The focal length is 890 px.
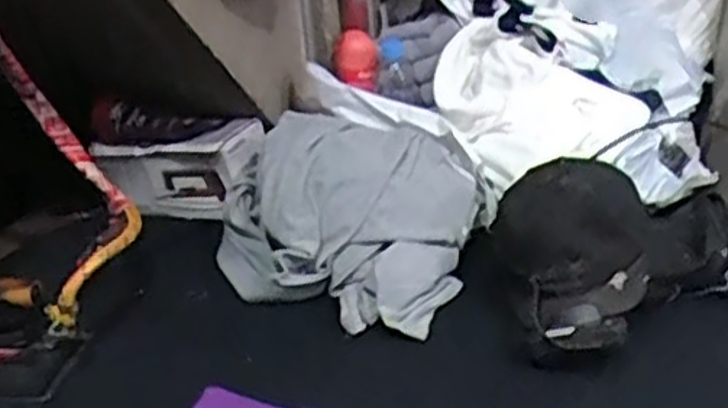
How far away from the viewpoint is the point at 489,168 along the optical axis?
1184mm

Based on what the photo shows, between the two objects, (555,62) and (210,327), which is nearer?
(210,327)

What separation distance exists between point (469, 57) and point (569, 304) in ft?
1.506

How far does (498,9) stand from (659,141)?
1.031ft

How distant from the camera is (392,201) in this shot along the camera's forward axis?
1100 mm

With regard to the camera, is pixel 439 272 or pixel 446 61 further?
pixel 446 61

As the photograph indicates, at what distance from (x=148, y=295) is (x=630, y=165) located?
0.638 metres

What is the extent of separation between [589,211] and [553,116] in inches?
10.19

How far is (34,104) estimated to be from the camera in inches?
45.03

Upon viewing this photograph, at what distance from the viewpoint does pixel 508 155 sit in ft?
3.899

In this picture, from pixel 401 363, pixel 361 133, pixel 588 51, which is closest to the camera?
pixel 401 363

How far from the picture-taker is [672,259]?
982mm

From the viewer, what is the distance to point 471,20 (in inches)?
53.18

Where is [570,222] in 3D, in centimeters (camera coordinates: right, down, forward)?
(22.4, 2.0, 97.1)

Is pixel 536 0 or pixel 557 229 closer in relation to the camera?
pixel 557 229

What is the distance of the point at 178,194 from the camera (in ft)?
4.101

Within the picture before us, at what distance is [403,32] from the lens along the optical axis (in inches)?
52.75

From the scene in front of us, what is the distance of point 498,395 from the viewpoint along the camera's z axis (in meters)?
0.922

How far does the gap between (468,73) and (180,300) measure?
51.0 cm

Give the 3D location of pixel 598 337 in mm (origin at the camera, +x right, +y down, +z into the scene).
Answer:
(247, 141, 940)

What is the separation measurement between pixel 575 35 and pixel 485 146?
264 millimetres

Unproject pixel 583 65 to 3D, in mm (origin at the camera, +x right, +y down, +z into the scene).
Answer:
(317, -199, 1297)

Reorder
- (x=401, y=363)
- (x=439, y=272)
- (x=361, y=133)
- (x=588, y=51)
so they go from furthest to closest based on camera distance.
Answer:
(x=588, y=51), (x=361, y=133), (x=439, y=272), (x=401, y=363)
